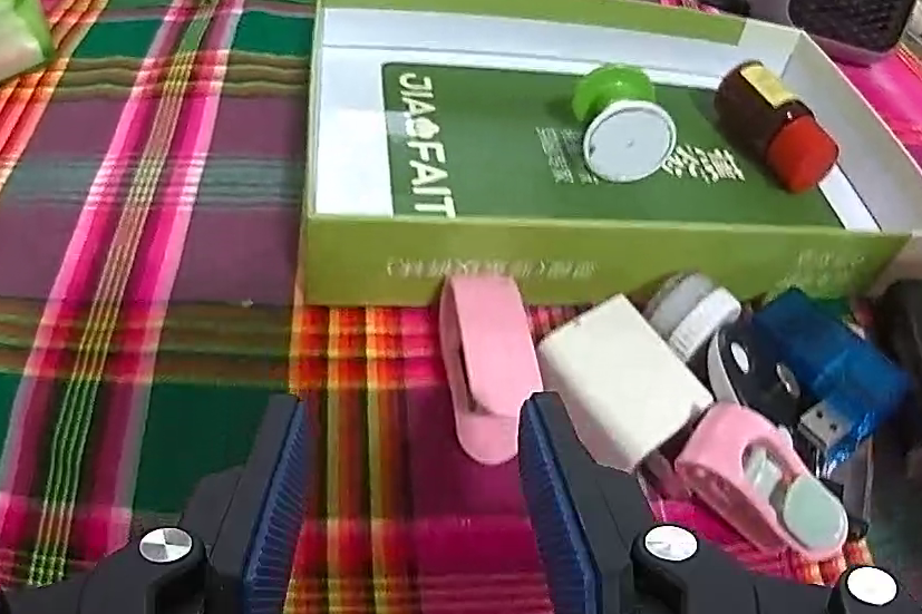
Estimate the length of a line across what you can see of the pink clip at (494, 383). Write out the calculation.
Physical span ≈ 4.8 cm
Edges: (474, 275), (509, 459)
Span in the image = sqrt((509 - 474)^2 + (459 - 275)^2) = 187 px
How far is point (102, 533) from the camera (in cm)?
13.8
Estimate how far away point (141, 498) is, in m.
0.146
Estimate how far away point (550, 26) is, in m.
0.289
